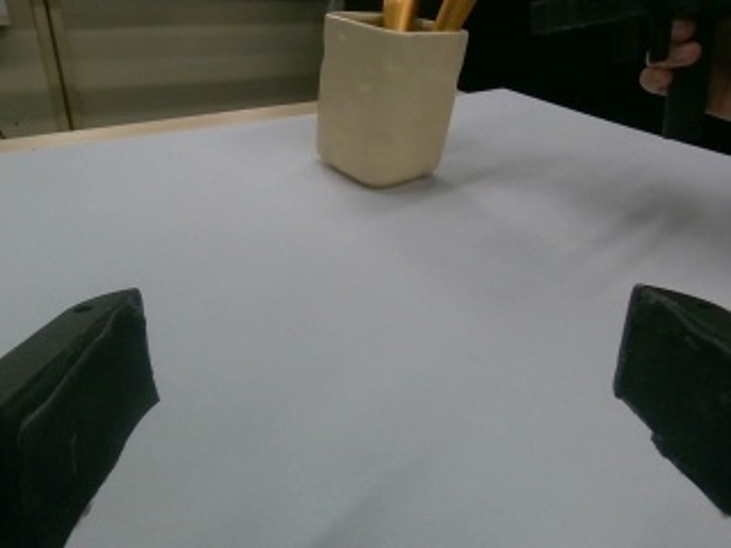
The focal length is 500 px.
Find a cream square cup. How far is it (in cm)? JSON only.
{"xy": [389, 69], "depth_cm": 31.7}
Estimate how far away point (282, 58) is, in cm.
172.2
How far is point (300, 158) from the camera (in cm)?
40.6
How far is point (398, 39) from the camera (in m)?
0.307
